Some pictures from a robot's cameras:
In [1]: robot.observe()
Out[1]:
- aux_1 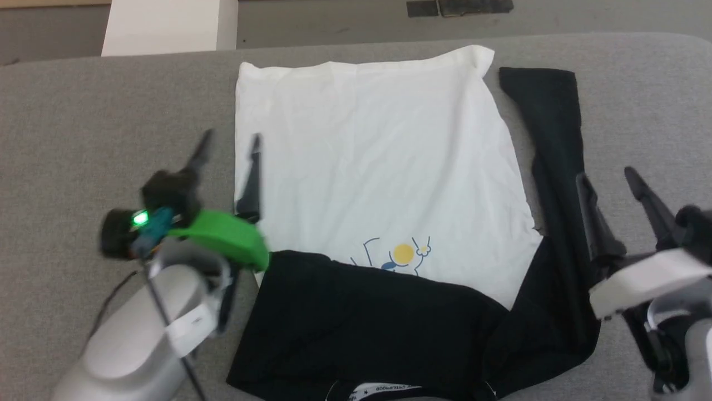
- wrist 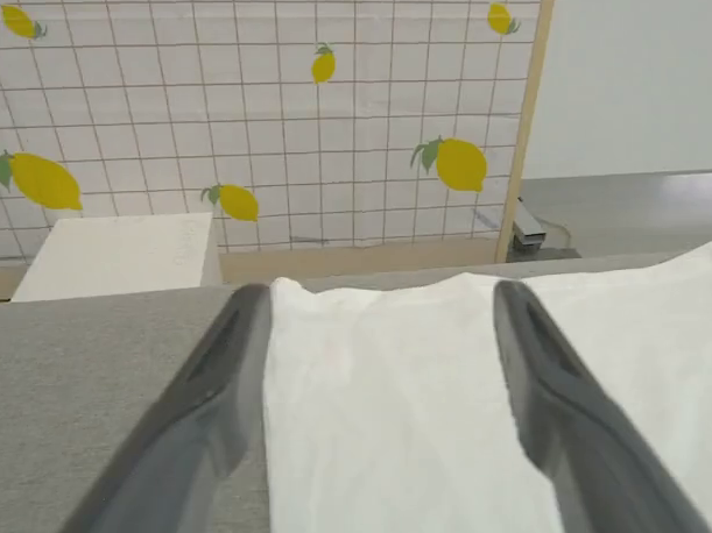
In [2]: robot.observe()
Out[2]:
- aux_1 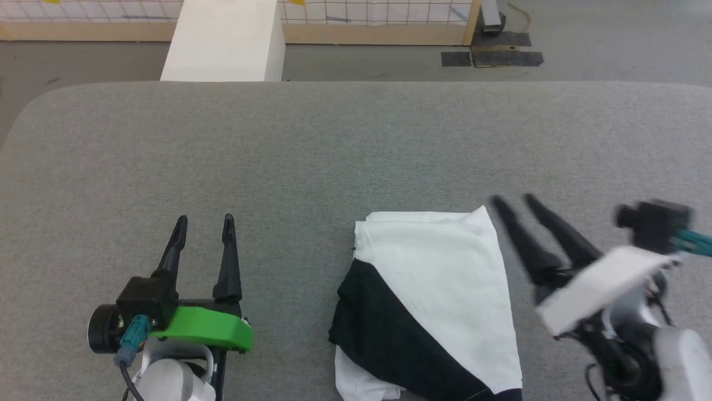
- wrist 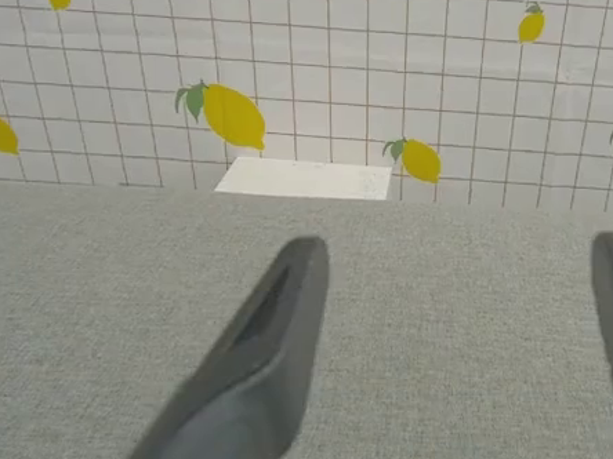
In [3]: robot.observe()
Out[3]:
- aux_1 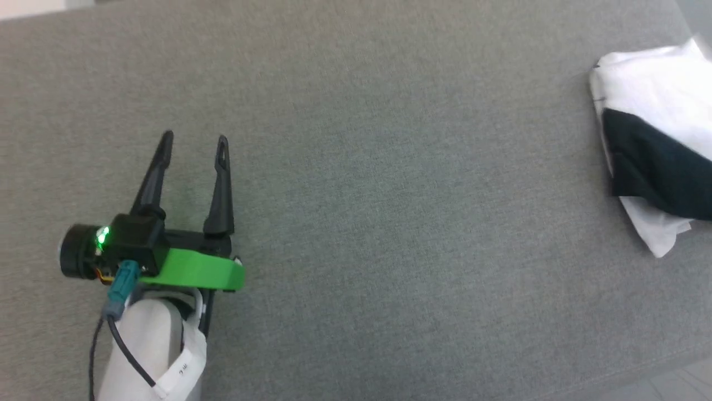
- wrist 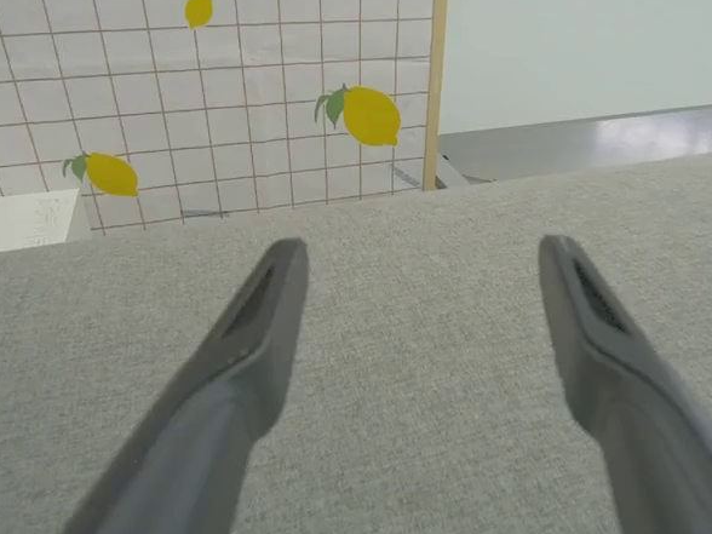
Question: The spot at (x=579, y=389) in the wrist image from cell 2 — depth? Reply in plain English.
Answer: The spot at (x=579, y=389) in the wrist image from cell 2 sits about 27.0 cm away.

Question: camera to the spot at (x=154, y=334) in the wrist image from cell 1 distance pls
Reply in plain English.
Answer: The depth is 32.6 cm.

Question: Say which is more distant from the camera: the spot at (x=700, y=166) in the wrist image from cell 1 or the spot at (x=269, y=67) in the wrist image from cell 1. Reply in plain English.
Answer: Looks like the spot at (x=700, y=166) in the wrist image from cell 1.

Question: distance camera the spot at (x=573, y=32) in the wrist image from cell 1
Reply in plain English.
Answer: 92.4 cm.

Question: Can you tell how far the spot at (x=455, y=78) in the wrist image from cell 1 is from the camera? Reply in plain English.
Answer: Looks like 79.0 cm.

